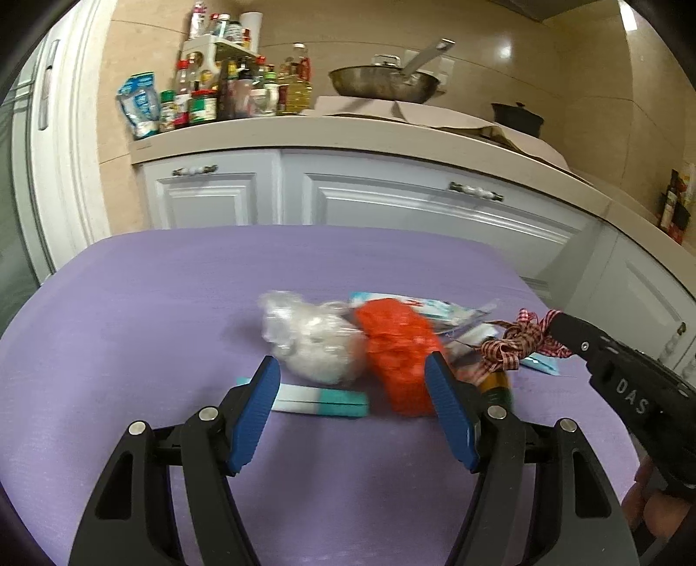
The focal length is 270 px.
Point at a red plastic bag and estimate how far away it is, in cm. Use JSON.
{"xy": [398, 357], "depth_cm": 15.2}
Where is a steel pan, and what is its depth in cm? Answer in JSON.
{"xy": [383, 83], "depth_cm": 51.3}
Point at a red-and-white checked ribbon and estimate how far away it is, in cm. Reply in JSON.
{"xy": [518, 340], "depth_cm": 15.2}
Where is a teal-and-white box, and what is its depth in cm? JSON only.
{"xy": [322, 401], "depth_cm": 15.7}
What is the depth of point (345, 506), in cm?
11.0
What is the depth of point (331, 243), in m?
0.361
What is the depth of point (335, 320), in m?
0.185
